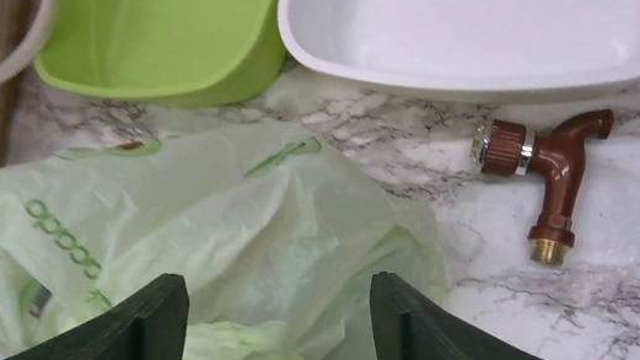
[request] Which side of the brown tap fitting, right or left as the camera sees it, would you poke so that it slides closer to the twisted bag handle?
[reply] right
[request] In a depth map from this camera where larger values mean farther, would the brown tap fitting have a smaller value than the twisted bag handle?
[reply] yes
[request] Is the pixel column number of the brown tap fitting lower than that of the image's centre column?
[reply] no
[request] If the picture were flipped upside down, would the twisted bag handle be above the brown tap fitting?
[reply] no
